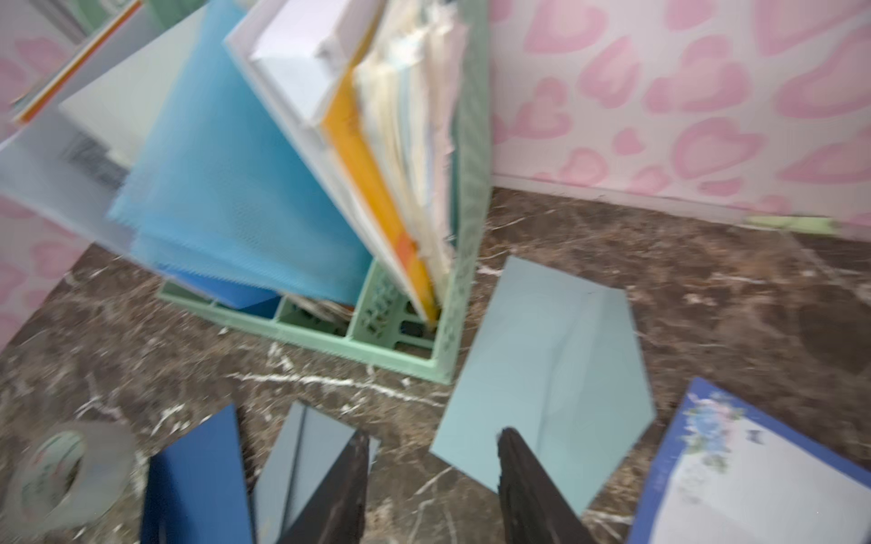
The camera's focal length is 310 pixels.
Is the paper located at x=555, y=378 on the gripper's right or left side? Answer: right
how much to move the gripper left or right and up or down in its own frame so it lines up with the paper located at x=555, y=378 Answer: right by 12.1 centimetres / down by 13.7 centimetres
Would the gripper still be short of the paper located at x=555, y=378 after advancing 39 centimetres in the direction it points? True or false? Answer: false
